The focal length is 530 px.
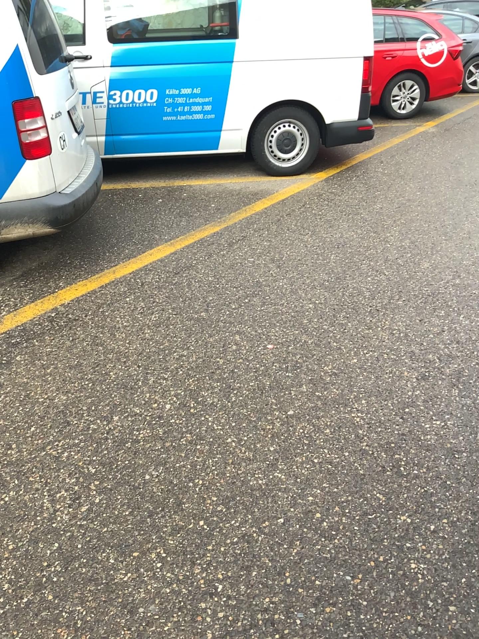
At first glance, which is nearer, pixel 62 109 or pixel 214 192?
pixel 62 109

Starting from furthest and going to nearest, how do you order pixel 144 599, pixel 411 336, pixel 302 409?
1. pixel 411 336
2. pixel 302 409
3. pixel 144 599

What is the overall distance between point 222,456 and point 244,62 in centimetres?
391

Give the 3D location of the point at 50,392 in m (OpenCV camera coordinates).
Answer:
(-0.84, 0.35, 2.37)

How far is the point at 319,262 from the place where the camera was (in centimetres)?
353

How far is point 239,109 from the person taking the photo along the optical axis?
4938mm

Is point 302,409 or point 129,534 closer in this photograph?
point 129,534

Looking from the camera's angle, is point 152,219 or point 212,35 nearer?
point 152,219

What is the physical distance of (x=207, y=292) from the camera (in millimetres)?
3189

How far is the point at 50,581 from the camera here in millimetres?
1582

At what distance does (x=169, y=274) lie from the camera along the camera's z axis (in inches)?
134

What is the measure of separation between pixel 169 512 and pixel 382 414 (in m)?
0.96

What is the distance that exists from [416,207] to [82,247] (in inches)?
106

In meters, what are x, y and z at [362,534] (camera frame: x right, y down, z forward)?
(0.40, 0.71, 1.70)

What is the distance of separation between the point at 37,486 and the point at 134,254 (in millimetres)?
2042

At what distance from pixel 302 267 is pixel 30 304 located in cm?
169

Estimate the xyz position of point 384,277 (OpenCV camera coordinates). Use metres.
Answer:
(0.91, -0.22, 3.33)

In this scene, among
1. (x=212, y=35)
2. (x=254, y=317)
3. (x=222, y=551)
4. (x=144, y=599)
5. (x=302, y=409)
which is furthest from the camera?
(x=212, y=35)

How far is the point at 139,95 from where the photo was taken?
4738mm

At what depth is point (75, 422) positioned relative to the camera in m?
2.19

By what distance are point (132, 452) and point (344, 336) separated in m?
1.26

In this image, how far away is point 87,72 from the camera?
4.61m

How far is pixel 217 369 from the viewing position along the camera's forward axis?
8.23 ft
